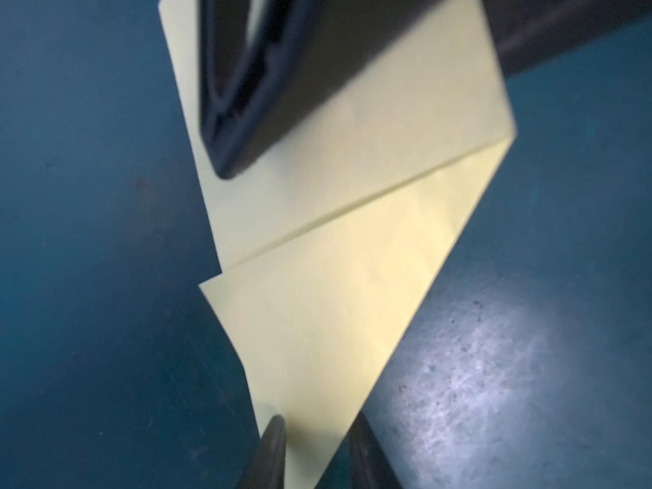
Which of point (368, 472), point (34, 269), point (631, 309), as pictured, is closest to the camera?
point (368, 472)

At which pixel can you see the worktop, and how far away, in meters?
(55, 212), 0.130 meters

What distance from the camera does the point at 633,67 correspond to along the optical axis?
0.112 m

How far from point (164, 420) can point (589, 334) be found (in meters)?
0.171

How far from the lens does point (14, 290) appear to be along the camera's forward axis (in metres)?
0.127

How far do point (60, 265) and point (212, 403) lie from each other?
97 mm

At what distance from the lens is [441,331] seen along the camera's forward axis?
0.107 metres

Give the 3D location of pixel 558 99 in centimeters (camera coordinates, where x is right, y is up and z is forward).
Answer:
(9.1, 5.3, 11.3)

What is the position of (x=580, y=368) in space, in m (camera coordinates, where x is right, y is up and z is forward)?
(0.093, -0.042, 0.101)

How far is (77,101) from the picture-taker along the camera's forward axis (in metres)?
0.135

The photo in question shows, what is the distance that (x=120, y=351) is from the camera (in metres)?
0.118

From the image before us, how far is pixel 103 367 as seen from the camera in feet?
0.387

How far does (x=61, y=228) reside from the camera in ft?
0.420

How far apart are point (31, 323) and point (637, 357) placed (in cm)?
25.3

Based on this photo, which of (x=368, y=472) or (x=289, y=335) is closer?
(x=368, y=472)

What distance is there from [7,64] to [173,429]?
194 millimetres

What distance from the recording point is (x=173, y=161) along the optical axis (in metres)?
0.125
